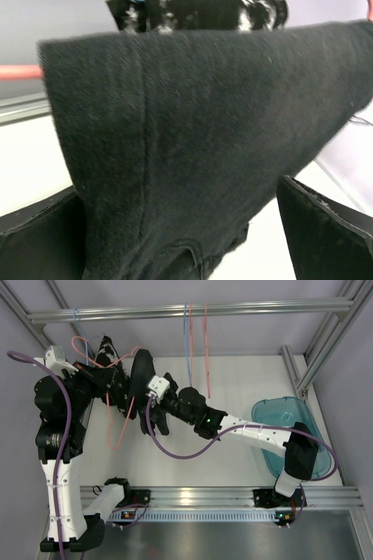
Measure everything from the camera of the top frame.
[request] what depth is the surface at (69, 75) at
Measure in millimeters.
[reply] 75 mm
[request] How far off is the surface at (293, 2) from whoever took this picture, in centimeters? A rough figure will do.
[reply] 60 cm
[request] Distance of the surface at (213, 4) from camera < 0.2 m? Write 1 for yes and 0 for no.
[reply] 0
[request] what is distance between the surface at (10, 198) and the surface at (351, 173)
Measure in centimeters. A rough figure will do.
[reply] 62 cm
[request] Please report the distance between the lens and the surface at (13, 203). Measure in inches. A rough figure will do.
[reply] 17 in
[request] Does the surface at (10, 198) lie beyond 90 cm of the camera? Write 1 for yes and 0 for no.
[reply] 0
